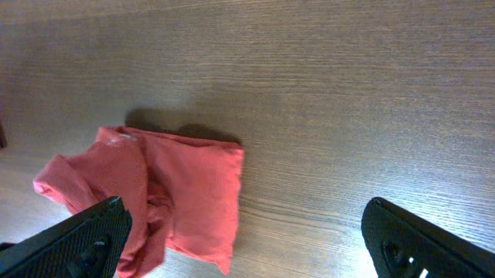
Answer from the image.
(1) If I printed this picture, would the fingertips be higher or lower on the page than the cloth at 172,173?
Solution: lower
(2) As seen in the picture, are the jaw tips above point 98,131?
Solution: no
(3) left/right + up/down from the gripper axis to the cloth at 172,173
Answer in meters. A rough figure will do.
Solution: 0.10 m left, 0.11 m down
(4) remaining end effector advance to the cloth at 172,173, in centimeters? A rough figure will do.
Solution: ~21 cm
